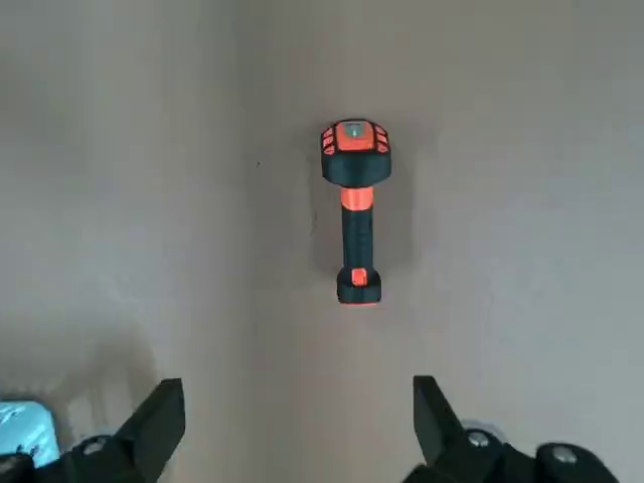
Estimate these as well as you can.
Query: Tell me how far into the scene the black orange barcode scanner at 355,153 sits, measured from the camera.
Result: It's 364 mm away.
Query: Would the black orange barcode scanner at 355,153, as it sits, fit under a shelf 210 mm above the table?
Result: yes
